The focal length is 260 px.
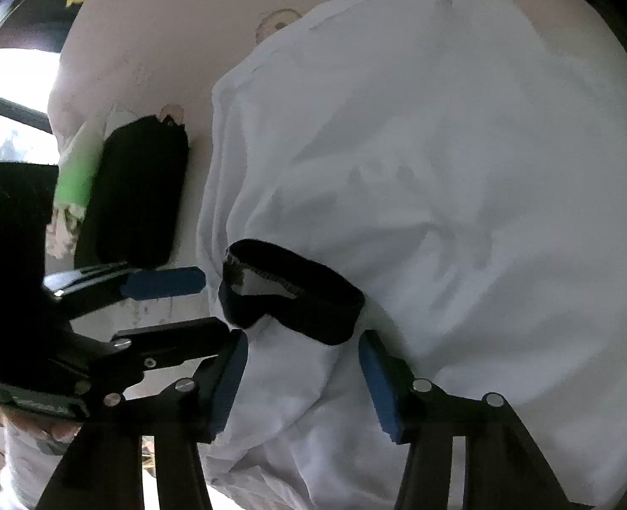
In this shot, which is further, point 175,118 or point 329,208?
point 175,118

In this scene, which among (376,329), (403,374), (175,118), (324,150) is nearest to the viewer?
(403,374)

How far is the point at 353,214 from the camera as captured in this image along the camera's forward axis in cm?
14.2

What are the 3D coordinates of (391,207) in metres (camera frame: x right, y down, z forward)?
(0.041, -0.025, 0.129)

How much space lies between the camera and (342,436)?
0.110 meters

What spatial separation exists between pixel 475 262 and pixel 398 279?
0.126ft

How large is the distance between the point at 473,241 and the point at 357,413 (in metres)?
0.101

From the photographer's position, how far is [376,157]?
143mm

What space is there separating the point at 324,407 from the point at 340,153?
0.152 meters

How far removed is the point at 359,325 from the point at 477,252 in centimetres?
6.8

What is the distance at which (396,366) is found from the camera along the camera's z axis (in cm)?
8.8

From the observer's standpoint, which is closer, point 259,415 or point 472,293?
point 472,293

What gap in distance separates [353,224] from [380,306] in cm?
4.7

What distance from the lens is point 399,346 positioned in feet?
0.360

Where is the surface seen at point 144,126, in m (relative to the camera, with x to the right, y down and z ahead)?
(-0.230, -0.179, 0.267)

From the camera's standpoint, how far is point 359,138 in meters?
0.154

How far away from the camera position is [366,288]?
0.421 ft

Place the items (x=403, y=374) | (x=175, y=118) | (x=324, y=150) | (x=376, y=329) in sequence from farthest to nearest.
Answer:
(x=175, y=118) > (x=324, y=150) > (x=376, y=329) > (x=403, y=374)

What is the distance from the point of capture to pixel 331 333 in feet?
0.386

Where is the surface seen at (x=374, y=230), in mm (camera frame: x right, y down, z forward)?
(32, -13, 131)

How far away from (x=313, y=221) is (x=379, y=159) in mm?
56

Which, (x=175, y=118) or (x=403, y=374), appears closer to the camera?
(x=403, y=374)

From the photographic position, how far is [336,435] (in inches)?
4.41
